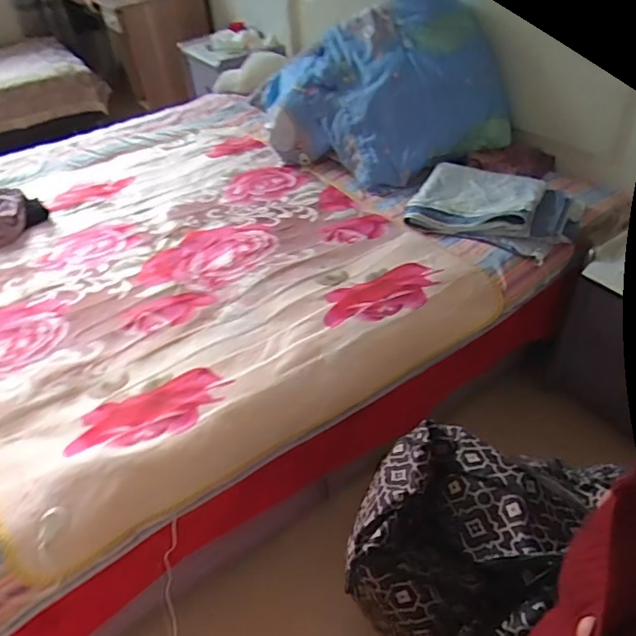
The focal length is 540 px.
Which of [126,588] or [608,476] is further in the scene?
[126,588]

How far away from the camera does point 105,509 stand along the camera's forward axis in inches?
37.83

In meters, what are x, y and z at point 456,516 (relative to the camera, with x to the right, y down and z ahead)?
(0.228, 0.326, 0.882)

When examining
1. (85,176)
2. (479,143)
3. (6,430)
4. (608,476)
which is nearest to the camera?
(608,476)

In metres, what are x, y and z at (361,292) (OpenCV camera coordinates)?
(0.109, -0.065, 1.356)

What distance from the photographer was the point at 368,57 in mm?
1749

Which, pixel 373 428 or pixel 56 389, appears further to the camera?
pixel 373 428

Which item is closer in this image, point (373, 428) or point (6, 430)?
point (6, 430)

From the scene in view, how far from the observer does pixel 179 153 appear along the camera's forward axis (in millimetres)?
2120

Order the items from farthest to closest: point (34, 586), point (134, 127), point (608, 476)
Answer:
point (134, 127) > point (608, 476) > point (34, 586)

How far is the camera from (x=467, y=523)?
0.872 metres

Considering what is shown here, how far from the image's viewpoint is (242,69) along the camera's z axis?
241.3cm

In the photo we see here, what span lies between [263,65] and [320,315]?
5.314ft

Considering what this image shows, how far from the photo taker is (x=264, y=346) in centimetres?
125.8

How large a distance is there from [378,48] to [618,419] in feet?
4.921

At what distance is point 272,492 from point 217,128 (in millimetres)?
1581

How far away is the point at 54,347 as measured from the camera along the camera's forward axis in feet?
4.254

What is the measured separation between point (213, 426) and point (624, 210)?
1.264 metres

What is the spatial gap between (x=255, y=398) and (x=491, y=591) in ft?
1.812

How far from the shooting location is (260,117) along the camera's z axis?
7.014ft

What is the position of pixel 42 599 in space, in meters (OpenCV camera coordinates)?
(-0.462, 0.472, 0.899)

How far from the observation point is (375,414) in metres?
1.300

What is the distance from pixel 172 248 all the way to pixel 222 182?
1.331 ft
